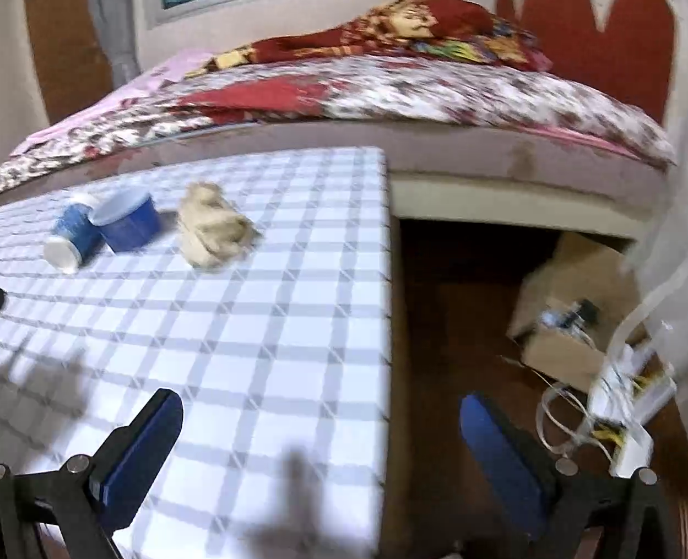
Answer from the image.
### farther from camera: the spot at pixel (67, 378) or the spot at pixel (524, 408)?
spot at pixel (524, 408)

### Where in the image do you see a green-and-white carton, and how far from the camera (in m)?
Not visible.

### Point to any cup.
(73, 237)

